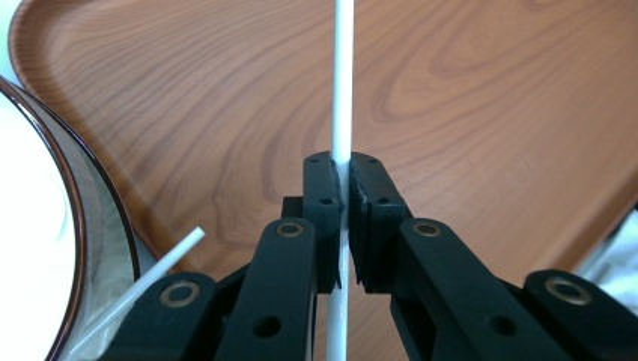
[INFO] estimated 3D distance, point (246, 152) to point (414, 346): 113 mm
[INFO] depth reading for point (414, 346): 71 mm
[INFO] point (571, 247) vs point (277, 167) farther: Point (571, 247)
[INFO] straight-line distance point (277, 167) to point (571, 247): 192 mm
